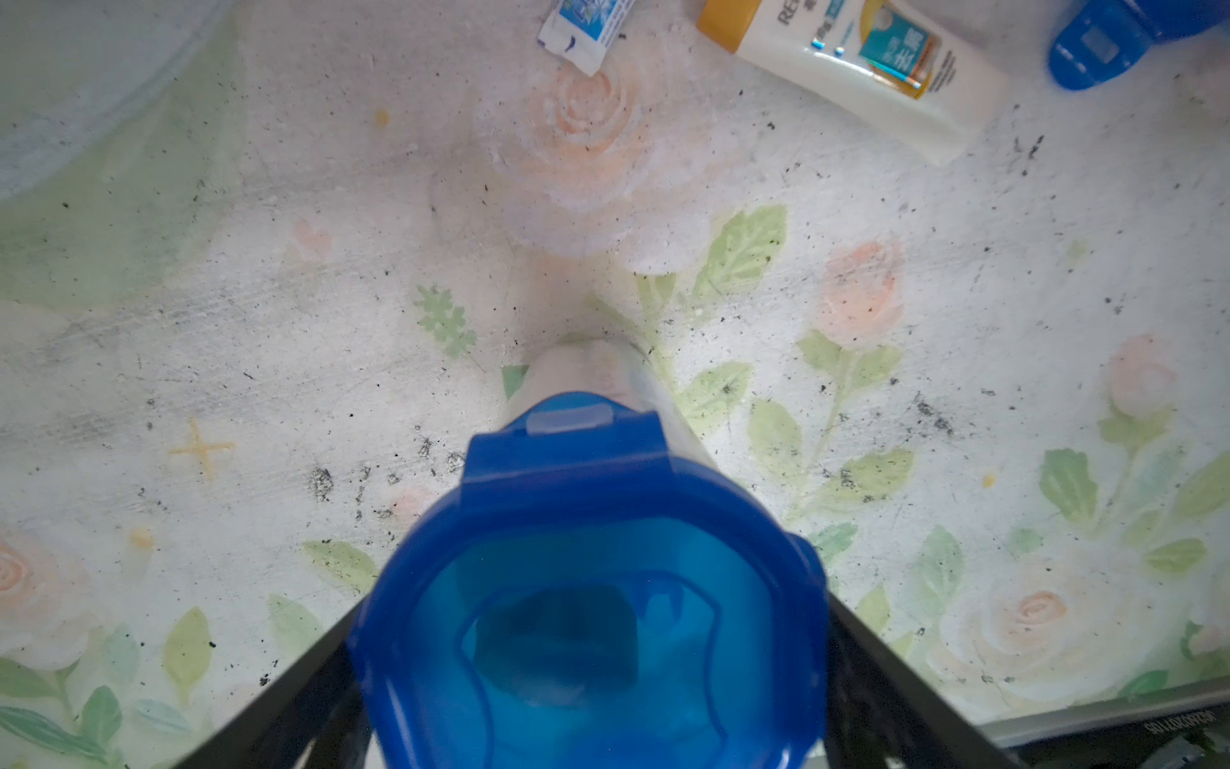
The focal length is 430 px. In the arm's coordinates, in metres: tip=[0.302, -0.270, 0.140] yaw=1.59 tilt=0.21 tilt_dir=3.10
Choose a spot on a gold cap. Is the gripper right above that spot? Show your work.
Gold cap: pixel (719, 27)
Going straight down, the gripper lands at: (602, 616)
Error right in the image: about 0.048 m
Error up in the image: about 0.151 m
Image right, in the arm's axes = (cos(yaw), sin(yaw)) = (cos(1.59), sin(1.59)) = (-0.019, 1.000)
Image up, in the arm's axes = (-sin(yaw), cos(yaw)) = (-1.000, -0.019)
Move = error right * image right + error up * image up = 0.048 * (-0.019, 1.000) + 0.151 * (-1.000, -0.019) = (-0.152, 0.045) m
Target = tip + move = (0.302, -0.270) + (-0.152, 0.045) = (0.150, -0.225) m
Length of the move = sqrt((-0.152)^2 + 0.045^2) = 0.159 m
Lined up (within 0.02 m)? 0.159 >= 0.02, so no
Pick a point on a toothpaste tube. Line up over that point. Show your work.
Toothpaste tube: pixel (578, 33)
Going straight down, the gripper lands at: (602, 616)
Error right in the image: about -0.007 m
Error up in the image: about 0.151 m
Image right, in the arm's axes = (cos(yaw), sin(yaw)) = (cos(1.59), sin(1.59)) = (-0.019, 1.000)
Image up, in the arm's axes = (-sin(yaw), cos(yaw)) = (-1.000, -0.019)
Move = error right * image right + error up * image up = -0.007 * (-0.019, 1.000) + 0.151 * (-1.000, -0.019) = (-0.151, -0.010) m
Target = tip + move = (0.302, -0.270) + (-0.151, -0.010) = (0.151, -0.280) m
Length of the move = sqrt((-0.151)^2 + (-0.010)^2) = 0.151 m
Lined up before moving (within 0.02 m)? 0.151 >= 0.02, so no
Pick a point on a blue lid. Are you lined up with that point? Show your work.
Blue lid: pixel (1112, 30)
Going straight down, the gripper lands at: (602, 616)
Error right in the image: about 0.214 m
Error up in the image: about 0.154 m
Image right, in the arm's axes = (cos(yaw), sin(yaw)) = (cos(1.59), sin(1.59)) = (-0.019, 1.000)
Image up, in the arm's axes = (-sin(yaw), cos(yaw)) = (-1.000, -0.019)
Move = error right * image right + error up * image up = 0.214 * (-0.019, 1.000) + 0.154 * (-1.000, -0.019) = (-0.158, 0.211) m
Target = tip + move = (0.302, -0.270) + (-0.158, 0.211) = (0.144, -0.059) m
Length of the move = sqrt((-0.158)^2 + 0.211^2) = 0.264 m
Lined up (within 0.02 m)? 0.264 >= 0.02, so no
